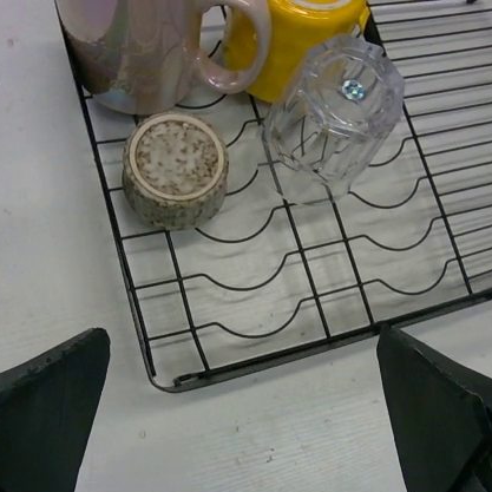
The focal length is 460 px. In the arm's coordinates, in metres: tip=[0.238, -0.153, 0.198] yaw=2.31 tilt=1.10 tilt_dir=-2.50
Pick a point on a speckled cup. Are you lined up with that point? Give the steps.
Speckled cup: pixel (174, 170)
Where the gripper would land, going straight down: (200, 382)
Error right in the image ≈ -0.024 m
Error up in the image ≈ 0.126 m
Image right, in the arm's axes = (cos(yaw), sin(yaw)) = (cos(2.31), sin(2.31)) = (-0.674, 0.739)
Image up, in the arm's axes = (-sin(yaw), cos(yaw)) = (-0.739, -0.674)
Move = error right · image right + error up · image up = -0.024 · (-0.674, 0.739) + 0.126 · (-0.739, -0.674) = (-0.077, -0.103) m
New position = tip + move = (0.238, -0.153) + (-0.077, -0.103) = (0.161, -0.256) m
Length of the move = √((-0.077)² + (-0.103)²) = 0.129 m
Lined up (within 0.02 m)? 0.129 ≥ 0.02, so no
